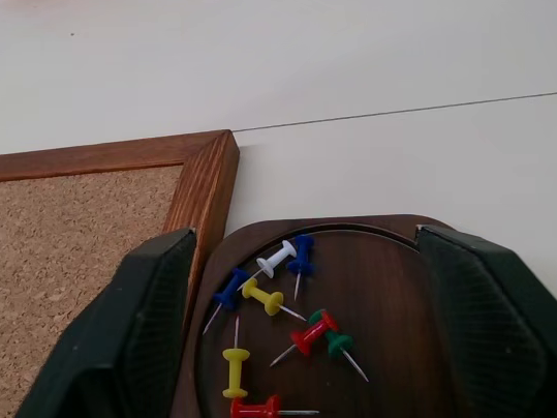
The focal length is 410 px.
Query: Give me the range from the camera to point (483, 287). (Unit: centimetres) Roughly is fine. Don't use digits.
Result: seven centimetres
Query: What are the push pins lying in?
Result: A dark brown wooden tray.
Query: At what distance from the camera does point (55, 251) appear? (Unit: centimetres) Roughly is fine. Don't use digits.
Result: seventeen centimetres
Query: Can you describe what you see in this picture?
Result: Colourful push pins lie in a dark brown wooden tray beside a wood-framed cork board on a white surface, with my dark gripper fingers at the edges of the view.
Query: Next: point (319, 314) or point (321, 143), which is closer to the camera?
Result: point (319, 314)
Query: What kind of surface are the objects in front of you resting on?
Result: They are resting on a plain white surface with a thin dark line across it.
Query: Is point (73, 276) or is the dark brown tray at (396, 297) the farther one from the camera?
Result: point (73, 276)
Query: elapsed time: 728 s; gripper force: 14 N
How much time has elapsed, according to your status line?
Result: 728 s
